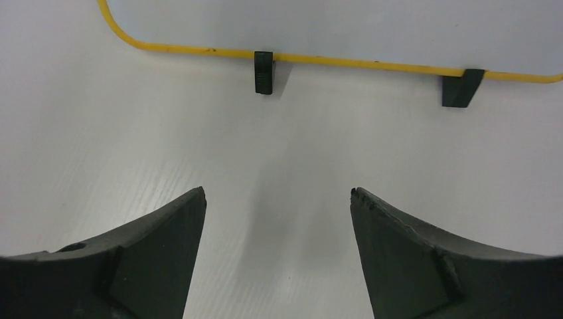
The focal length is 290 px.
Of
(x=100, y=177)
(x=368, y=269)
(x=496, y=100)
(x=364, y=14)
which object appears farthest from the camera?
(x=496, y=100)

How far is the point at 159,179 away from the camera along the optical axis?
0.719ft

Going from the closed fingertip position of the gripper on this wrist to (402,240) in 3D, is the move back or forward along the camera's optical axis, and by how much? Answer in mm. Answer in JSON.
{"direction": "back", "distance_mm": 64}

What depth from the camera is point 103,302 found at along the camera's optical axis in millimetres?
65

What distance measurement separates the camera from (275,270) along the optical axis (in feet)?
0.70

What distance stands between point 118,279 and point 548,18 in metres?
0.27

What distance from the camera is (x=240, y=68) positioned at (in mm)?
237

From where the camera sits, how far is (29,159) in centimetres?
21.6

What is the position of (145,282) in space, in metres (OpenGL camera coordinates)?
(-0.039, -0.036, -0.083)

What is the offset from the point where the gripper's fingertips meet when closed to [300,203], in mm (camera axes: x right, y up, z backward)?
(17, -17, -73)

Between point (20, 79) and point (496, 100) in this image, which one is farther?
point (496, 100)

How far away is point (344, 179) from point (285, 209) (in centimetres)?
5.3

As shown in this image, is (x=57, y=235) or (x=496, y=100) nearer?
(x=57, y=235)

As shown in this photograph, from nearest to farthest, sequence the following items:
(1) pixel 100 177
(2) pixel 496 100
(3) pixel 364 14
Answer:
(3) pixel 364 14
(1) pixel 100 177
(2) pixel 496 100

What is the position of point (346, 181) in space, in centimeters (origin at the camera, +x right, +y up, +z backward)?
(5.3, -1.6, -22.8)

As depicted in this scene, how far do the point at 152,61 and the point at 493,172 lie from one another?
0.30 meters

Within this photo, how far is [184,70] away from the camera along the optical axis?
0.23 meters

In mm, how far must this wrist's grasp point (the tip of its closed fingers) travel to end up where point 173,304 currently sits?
69

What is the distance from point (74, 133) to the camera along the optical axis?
221 millimetres

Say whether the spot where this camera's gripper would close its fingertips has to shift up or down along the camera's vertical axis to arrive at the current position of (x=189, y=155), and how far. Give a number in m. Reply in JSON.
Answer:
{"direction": "up", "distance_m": 0.020}

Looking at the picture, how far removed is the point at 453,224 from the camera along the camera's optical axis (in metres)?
0.23

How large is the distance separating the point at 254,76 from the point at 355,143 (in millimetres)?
99

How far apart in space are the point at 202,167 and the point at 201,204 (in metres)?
0.09

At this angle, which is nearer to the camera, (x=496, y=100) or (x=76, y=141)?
(x=76, y=141)

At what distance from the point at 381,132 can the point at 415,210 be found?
0.222 feet

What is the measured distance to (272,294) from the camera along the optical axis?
0.692 feet

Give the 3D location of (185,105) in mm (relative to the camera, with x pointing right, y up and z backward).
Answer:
(-76, 44, -230)
